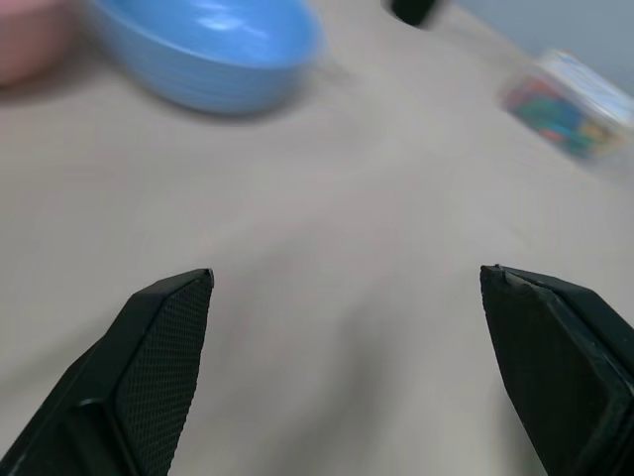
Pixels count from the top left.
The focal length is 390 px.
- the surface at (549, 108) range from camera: 439 millimeters
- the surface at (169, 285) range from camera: 84 millimeters
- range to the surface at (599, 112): 423 millimeters
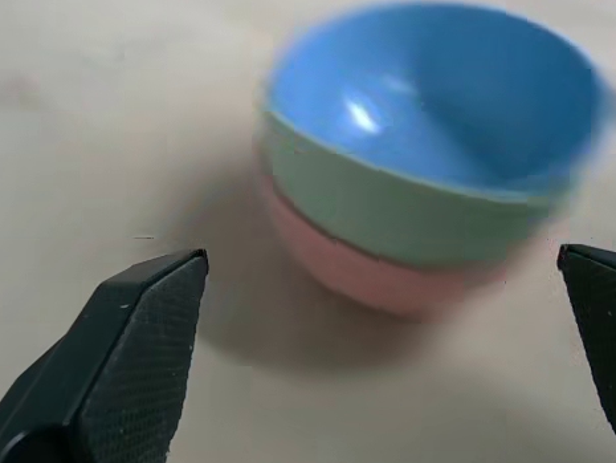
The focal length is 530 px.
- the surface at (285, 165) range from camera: 185 millimeters
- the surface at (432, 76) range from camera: 268 millimeters
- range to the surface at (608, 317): 83 millimeters
